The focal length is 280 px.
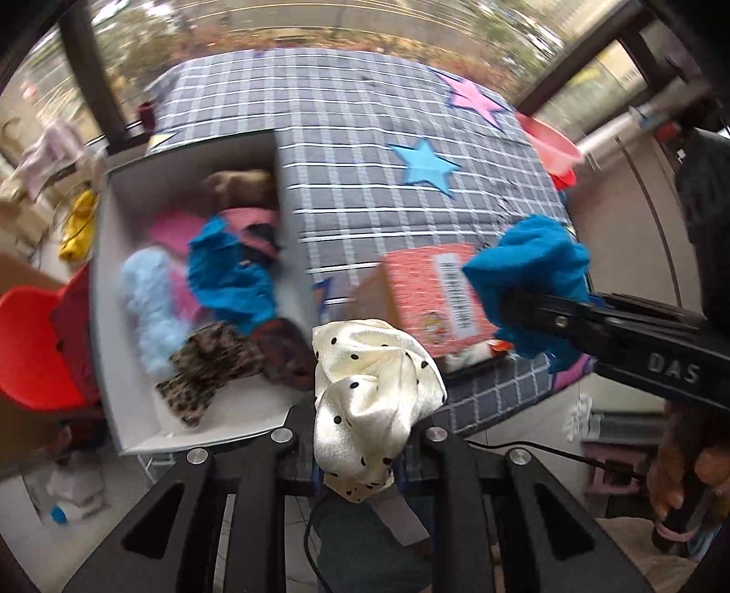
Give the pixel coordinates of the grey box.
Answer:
(105, 283)

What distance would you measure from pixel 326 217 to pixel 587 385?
5.451ft

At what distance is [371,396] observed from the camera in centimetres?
7.5

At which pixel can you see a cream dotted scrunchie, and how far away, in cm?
(370, 406), 7.3 cm

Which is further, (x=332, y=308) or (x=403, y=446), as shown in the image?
(x=332, y=308)

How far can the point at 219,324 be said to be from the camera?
23.6cm

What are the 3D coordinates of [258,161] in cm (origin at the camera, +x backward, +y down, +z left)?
(-29.5, -18.5, 12.3)

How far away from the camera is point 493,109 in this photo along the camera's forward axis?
0.457m

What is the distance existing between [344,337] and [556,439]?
1.540 meters

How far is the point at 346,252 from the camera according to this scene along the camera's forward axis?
32.5cm

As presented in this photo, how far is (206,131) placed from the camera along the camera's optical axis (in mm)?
300

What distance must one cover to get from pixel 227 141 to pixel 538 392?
1.770 ft

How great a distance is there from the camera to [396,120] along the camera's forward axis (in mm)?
380

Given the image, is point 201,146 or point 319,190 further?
point 319,190

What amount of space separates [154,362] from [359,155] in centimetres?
36.1

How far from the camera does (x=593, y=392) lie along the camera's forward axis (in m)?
1.151

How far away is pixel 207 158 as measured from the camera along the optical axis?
255 millimetres

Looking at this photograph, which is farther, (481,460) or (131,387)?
(131,387)

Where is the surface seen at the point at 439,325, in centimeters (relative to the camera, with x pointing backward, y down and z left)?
(-17.9, 0.9, -5.3)
